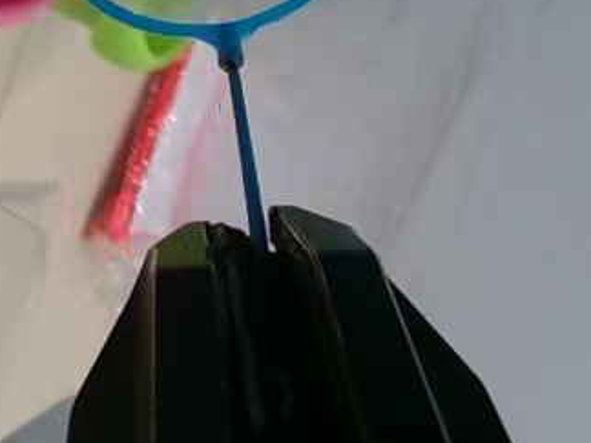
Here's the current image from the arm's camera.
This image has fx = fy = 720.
[INFO] point (245, 292) camera range: 7 centimeters
[INFO] far object point (168, 166) vs point (453, 411): point (168, 166)
[INFO] camera depth of point (493, 51): 74 centimeters
